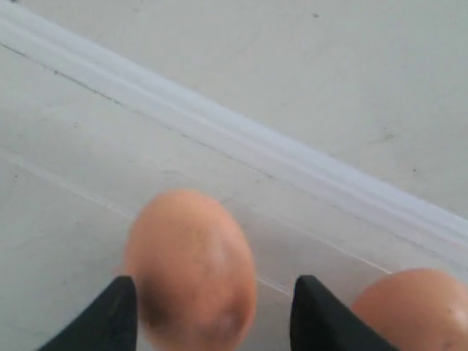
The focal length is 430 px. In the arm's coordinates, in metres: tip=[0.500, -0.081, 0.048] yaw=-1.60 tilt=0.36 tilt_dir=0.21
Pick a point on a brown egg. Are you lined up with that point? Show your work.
Brown egg: pixel (424, 311)
Going straight down, the gripper lands at: (218, 299)
Gap right in the image ≈ 0.061 m
Gap up in the image ≈ -0.002 m
Image right, in the arm's axes = (cos(yaw), sin(yaw)) = (cos(-1.60), sin(-1.60)) = (-0.029, -1.000)
Image up, in the arm's axes = (-sin(yaw), cos(yaw)) = (1.000, -0.029)
Move = gap right · image right + gap up · image up = 0.061 · (-0.029, -1.000) + (-0.002) · (1.000, -0.029) = (-0.004, -0.061) m
Target = tip + move = (0.500, -0.081) + (-0.004, -0.061) = (0.496, -0.142) m
Distance to move = √((-0.004)² + (-0.061)²) = 0.061 m
Lined up (within 0.02 m)? 0.061 ≥ 0.02, so no
